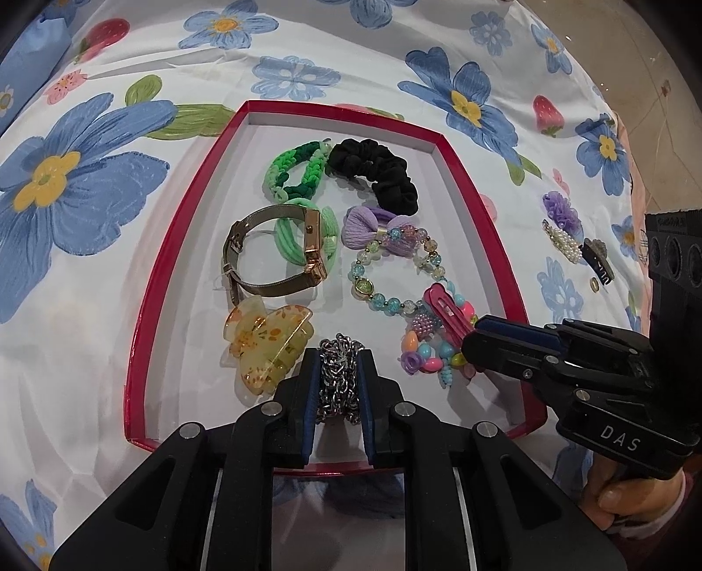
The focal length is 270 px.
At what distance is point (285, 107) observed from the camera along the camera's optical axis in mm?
219

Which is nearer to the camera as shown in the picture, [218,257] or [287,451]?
[287,451]

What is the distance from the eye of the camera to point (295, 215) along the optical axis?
15.6cm

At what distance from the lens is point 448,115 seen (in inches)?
13.00

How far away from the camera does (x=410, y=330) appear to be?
14.8cm

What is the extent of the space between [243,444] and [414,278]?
0.465 feet

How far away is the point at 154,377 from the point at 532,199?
0.457 meters

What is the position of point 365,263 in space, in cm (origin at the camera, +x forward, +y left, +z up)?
(16.7, -1.7, 1.6)

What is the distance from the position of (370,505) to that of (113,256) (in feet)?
0.637

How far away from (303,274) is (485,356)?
100 mm

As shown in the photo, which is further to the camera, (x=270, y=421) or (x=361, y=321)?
(x=361, y=321)

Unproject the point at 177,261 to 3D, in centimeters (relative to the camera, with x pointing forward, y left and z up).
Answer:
(12.8, 8.8, 1.5)

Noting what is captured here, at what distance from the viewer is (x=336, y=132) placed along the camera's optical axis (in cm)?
24.1

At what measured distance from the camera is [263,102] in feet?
0.696

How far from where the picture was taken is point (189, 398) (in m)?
0.106

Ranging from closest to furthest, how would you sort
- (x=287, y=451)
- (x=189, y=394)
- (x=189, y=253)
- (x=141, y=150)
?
(x=287, y=451) < (x=189, y=394) < (x=189, y=253) < (x=141, y=150)

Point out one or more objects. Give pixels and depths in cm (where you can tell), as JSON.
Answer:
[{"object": "colourful bead bracelet", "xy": [431, 361]}, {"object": "pearl clip", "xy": [562, 242], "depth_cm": 27.4}, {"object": "pastel bead bracelet", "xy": [394, 267]}, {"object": "small ring", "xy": [595, 285]}, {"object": "purple bow", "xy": [366, 226], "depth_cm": 17.4}, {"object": "gold watch", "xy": [272, 259], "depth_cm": 15.5}]

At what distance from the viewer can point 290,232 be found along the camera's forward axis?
6.34 inches
